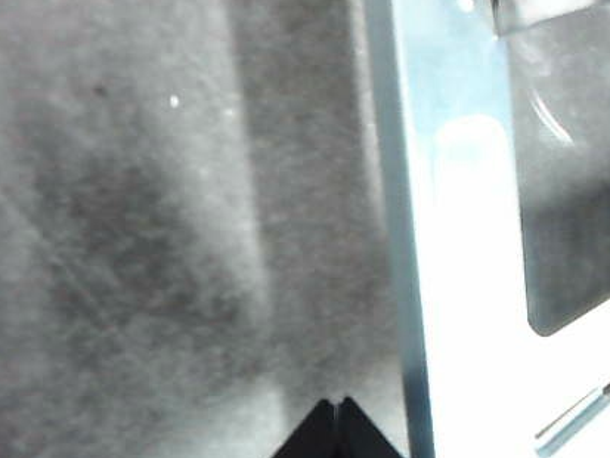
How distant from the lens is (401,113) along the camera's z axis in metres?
0.097

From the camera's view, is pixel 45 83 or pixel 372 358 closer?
pixel 45 83

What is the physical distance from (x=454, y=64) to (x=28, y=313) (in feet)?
0.248

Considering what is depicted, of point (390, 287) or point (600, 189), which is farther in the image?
point (600, 189)

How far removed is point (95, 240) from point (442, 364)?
0.060 metres

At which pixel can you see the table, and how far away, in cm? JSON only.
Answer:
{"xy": [48, 240], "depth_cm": 10.6}

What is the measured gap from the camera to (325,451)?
99mm

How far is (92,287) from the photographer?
0.365 ft

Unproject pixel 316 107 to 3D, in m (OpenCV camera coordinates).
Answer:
(0.003, -0.026, 0.142)

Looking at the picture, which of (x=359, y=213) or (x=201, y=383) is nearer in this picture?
(x=201, y=383)

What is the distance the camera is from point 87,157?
0.362 feet

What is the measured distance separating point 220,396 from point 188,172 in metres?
0.043

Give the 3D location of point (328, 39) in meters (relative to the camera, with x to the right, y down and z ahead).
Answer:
(0.005, -0.040, 0.143)

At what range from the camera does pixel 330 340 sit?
0.482ft

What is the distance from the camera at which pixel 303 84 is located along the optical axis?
0.140m

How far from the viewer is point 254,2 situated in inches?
5.14

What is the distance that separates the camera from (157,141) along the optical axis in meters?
0.118

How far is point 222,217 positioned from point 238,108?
0.021 metres
